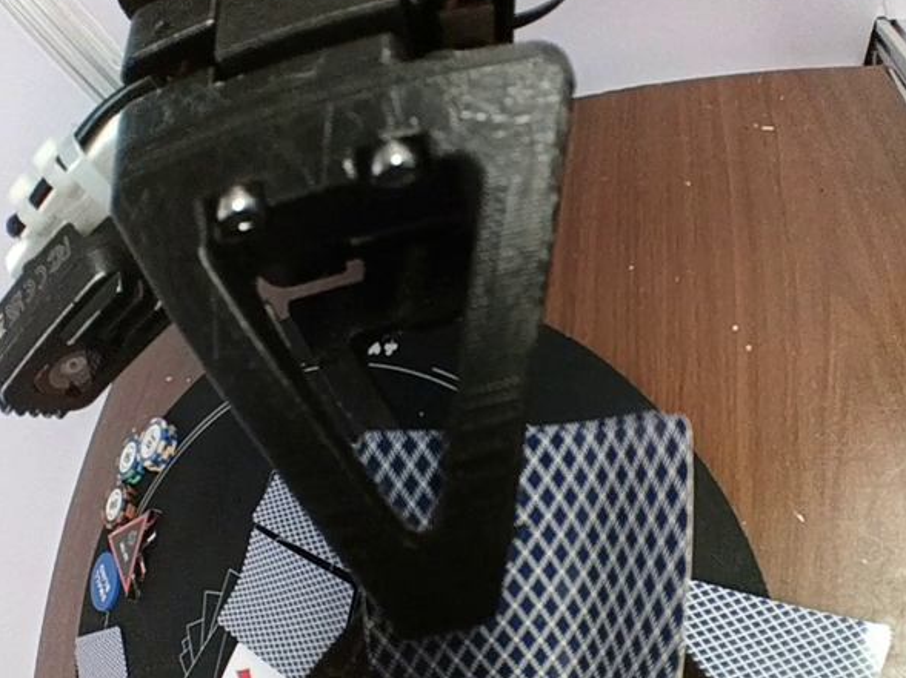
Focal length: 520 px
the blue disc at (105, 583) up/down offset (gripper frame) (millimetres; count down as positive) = +189
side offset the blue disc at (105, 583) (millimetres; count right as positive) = -308
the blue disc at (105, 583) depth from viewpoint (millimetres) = 291
